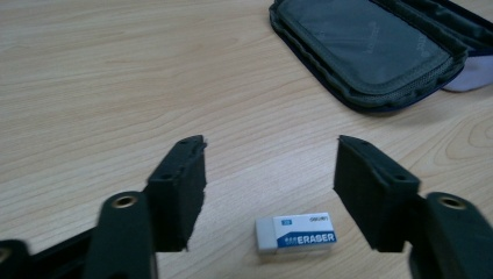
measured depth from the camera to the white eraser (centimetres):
13.7
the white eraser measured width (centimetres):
1.6
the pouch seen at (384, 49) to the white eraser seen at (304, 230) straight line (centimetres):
21.9
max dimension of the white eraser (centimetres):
4.2
